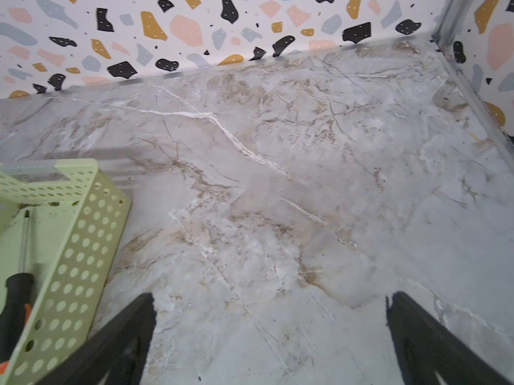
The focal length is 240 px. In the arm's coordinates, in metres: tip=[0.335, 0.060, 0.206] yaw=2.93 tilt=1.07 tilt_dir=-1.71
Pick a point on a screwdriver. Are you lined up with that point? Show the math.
Screwdriver: pixel (13, 317)
Where the gripper would land if it went straight down: (298, 331)
Gap right in the image ≈ -0.315 m
Gap up in the image ≈ 0.009 m
Image right, in the arm's axes = (cos(yaw), sin(yaw)) = (cos(2.93), sin(2.93)) = (-0.978, 0.210)
Image up, in the arm's axes = (-sin(yaw), cos(yaw)) = (-0.210, -0.978)
Move = gap right × image right + gap up × image up = -0.315 × (-0.978, 0.210) + 0.009 × (-0.210, -0.978) = (0.306, -0.075) m
Target = tip + move = (0.335, 0.060) + (0.306, -0.075) = (0.641, -0.015) m
Length of the move = √(0.306² + (-0.075)²) = 0.315 m
Lined up (within 0.02 m)? 0.315 ≥ 0.02, so no
